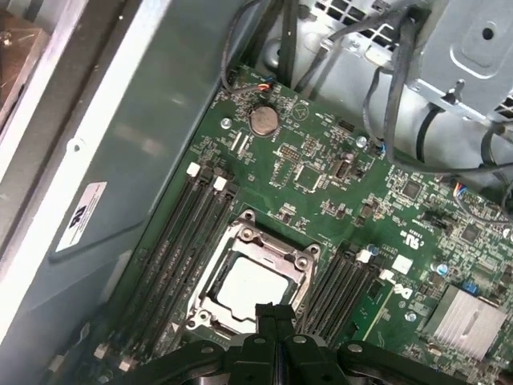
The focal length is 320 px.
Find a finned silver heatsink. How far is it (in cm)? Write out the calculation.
Location: (463, 322)
Edges: (437, 308), (494, 338)
Span in pixels = sqrt((494 - 437)**2 + (338 - 308)**2) = 64 px
True span ~ 4.8 cm
Depth = focal length * true span / span in pixels = 320 * 4.8 / 64 = 24.0 cm
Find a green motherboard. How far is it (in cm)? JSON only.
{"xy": [393, 252], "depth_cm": 24.6}
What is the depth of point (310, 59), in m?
0.251
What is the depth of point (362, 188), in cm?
24.2
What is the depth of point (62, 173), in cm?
8.7
